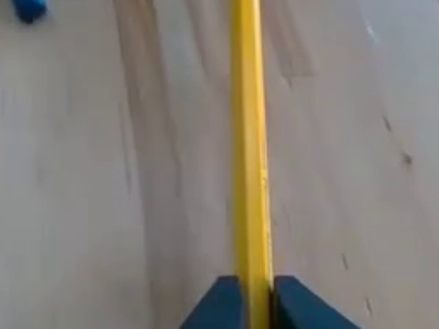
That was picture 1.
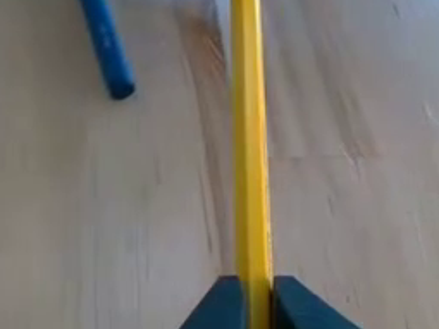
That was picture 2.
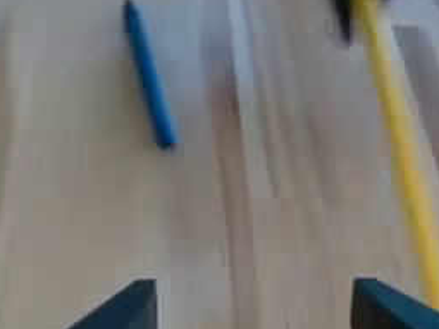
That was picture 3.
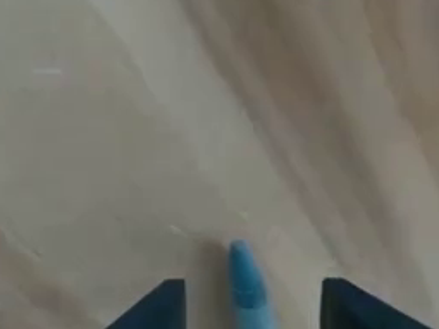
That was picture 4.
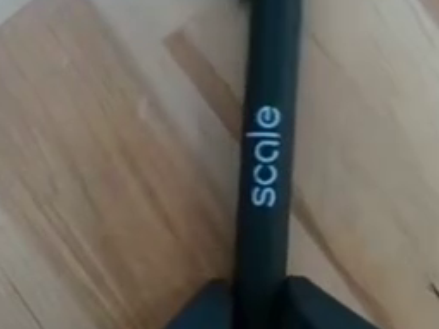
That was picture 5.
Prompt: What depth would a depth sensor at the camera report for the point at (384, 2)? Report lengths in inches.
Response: 4.4

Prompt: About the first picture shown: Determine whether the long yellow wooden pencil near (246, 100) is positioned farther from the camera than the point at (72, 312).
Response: Yes

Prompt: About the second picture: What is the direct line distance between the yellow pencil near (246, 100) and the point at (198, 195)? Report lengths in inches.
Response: 1.4

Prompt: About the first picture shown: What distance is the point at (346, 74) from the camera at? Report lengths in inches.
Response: 6.0

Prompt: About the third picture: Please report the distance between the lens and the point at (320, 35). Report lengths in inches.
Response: 11.1

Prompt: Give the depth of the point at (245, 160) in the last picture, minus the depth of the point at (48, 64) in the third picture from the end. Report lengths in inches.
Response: -5.5

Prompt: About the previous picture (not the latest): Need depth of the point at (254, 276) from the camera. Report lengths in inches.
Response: 4.8

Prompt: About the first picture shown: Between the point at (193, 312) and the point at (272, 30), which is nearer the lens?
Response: point at (193, 312)

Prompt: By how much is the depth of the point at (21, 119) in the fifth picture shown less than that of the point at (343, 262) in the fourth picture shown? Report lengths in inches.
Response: 0.9

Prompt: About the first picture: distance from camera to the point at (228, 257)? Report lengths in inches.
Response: 4.7

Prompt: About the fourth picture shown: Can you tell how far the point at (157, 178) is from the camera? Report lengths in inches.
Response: 4.2

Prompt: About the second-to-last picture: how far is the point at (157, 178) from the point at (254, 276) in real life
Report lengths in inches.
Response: 1.3

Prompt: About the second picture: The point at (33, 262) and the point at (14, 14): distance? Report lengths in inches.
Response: 3.4

